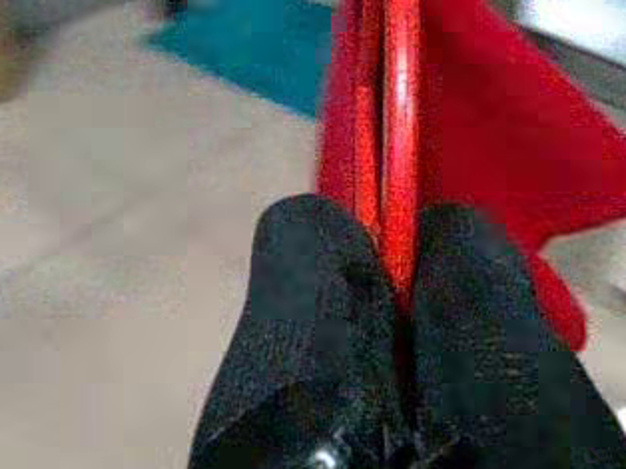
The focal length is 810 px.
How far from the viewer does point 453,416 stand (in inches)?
2.52

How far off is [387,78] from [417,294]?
0.03 m

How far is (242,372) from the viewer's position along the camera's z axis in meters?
0.07

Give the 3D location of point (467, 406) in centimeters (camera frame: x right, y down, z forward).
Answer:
(1.2, 1.3, 6.4)

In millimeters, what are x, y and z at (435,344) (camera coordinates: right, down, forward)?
(11, 9, 71)

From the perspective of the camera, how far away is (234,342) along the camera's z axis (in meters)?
0.07

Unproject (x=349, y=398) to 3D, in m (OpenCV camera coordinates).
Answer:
(0.003, 0.012, 0.063)

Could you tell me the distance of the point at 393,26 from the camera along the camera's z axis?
0.09 meters

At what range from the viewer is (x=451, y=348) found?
70 millimetres

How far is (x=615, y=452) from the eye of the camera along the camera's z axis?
0.06 meters

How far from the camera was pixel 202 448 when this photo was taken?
0.06 metres

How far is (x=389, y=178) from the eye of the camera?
8.9 centimetres

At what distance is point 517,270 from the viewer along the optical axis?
8.1cm
